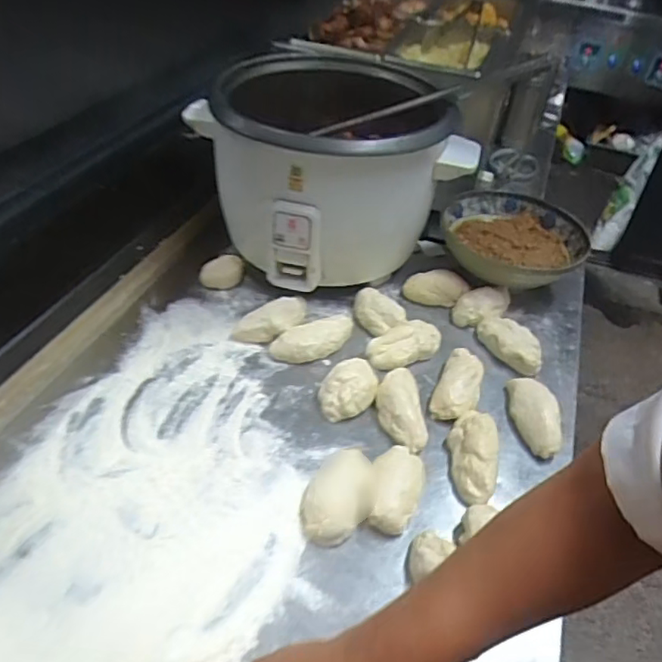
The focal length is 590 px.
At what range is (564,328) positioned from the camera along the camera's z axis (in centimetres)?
86.7

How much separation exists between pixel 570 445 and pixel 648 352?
1694 millimetres

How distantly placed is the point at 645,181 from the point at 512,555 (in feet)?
8.611

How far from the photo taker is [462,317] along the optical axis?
0.837 meters

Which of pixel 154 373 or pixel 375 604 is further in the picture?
pixel 154 373

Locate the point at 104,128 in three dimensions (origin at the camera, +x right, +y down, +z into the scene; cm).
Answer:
(-34.8, -31.0, 91.5)

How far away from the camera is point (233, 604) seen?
20.06 inches

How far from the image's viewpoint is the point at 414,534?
1.899 ft

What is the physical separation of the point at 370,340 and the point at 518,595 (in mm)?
465

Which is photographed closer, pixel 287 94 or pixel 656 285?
pixel 287 94

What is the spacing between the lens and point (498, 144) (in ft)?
4.080

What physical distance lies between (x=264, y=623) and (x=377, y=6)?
94.3 cm

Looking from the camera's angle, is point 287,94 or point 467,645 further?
point 287,94

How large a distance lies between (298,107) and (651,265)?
7.084 ft

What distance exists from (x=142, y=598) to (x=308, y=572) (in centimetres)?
14.8

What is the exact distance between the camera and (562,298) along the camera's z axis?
914 mm

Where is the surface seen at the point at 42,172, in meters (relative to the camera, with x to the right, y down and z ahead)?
(-0.495, -0.272, 1.018)

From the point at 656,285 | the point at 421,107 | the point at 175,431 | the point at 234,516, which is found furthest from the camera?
the point at 656,285

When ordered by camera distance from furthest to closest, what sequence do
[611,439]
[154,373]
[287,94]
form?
[287,94] > [154,373] > [611,439]

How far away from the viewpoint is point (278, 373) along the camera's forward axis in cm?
74.3

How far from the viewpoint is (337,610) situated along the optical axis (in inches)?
20.32

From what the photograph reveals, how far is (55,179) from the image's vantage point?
3.384ft

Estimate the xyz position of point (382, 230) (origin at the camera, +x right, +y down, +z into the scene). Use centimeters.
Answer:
(7.1, -13.8, 81.8)
